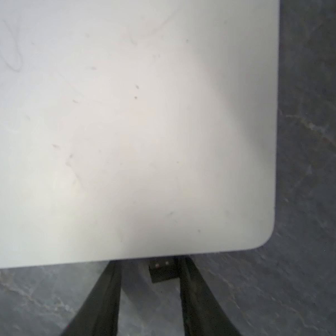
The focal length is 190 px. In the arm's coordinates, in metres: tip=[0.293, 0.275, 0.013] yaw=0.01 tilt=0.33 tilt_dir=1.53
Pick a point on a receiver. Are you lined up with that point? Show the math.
Receiver: pixel (161, 271)
Spot straight below the gripper: (149, 270)
Offset right in the picture ≈ 0.005 m
Offset up in the picture ≈ 0.002 m
Picture right, in the arm's axes = (cos(yaw), sin(yaw)) = (cos(0.01), sin(0.01)) = (1.000, 0.010)
Picture up, in the arm's axes = (-sin(yaw), cos(yaw)) = (-0.010, 1.000)
Move = offset right × picture right + offset up × picture up = 0.005 × (1.000, 0.010) + 0.002 × (-0.010, 1.000) = (0.005, 0.002) m
New position = tip + move = (0.293, 0.275) + (0.005, 0.002) = (0.298, 0.277) m
Distance to move = √(0.005² + 0.002²) = 0.005 m
Lined up (within 0.02 m)? 0.005 < 0.02, so yes
